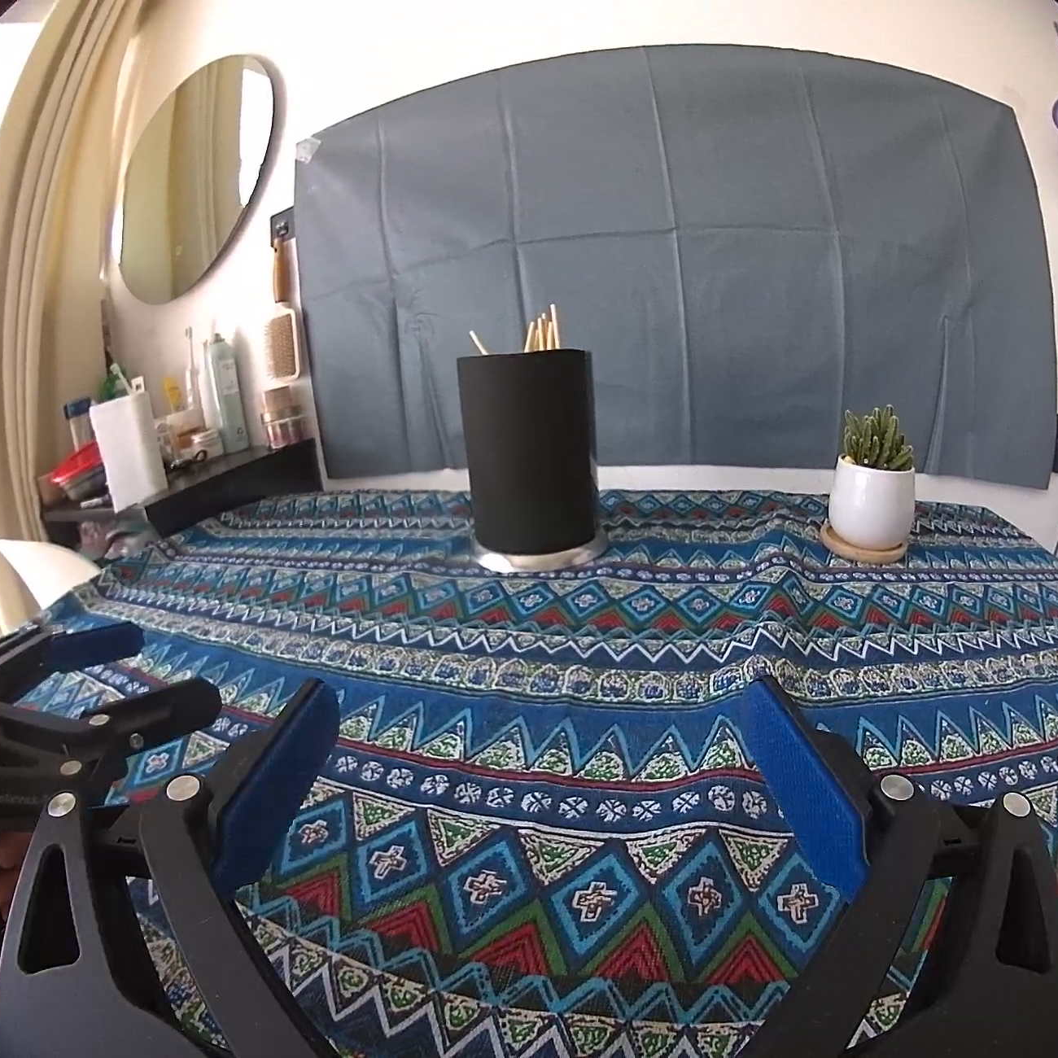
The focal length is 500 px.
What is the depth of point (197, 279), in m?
0.719
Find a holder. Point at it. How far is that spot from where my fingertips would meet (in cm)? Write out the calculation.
Where the fingertips would meet: pixel (536, 679), depth ≈ 12.9 cm
Holder: pixel (527, 456), depth ≈ 36.0 cm
Ahead = object depth - fingertip depth = 36.0 - 12.9 = 23.1 cm
Right of the fingertips ≈ -0.4 cm
Down from the fingertips ≈ -9.8 cm
Total distance = √(ahead² + right² + down²) = √(23.1² + (-0.4)² + (-9.8)²) = 25.1 cm
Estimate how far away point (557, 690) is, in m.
0.244
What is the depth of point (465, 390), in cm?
36.6
